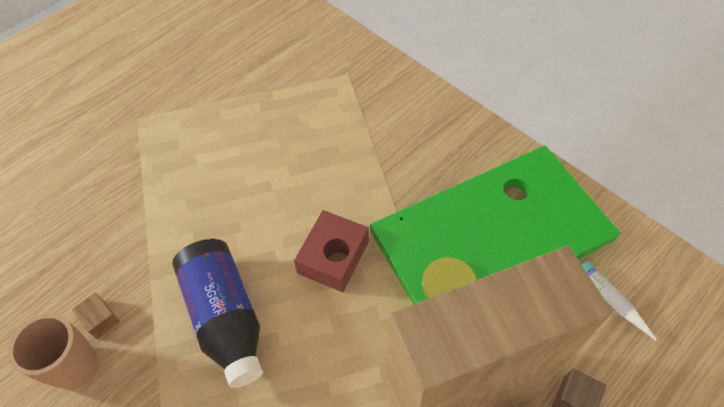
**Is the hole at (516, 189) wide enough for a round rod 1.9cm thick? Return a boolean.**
True

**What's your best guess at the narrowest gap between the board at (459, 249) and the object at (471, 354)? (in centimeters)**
3.7cm.

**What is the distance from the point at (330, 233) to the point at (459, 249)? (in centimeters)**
12.7cm.

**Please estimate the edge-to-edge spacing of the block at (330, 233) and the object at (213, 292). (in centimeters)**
5.2cm.

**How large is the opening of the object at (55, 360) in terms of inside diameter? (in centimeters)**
4.4cm.

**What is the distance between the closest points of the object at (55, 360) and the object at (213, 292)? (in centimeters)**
8.8cm.

